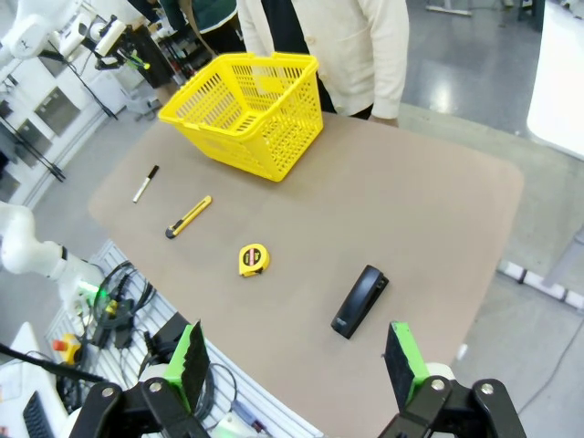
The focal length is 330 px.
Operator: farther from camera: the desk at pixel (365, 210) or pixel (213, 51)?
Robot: pixel (213, 51)
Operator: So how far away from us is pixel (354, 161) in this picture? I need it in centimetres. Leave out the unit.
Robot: 69.1
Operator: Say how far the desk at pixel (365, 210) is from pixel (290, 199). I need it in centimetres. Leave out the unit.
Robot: 16.6
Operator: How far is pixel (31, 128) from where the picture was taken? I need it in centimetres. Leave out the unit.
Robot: 310.8
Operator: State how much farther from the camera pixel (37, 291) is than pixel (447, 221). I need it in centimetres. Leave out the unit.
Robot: 195.4
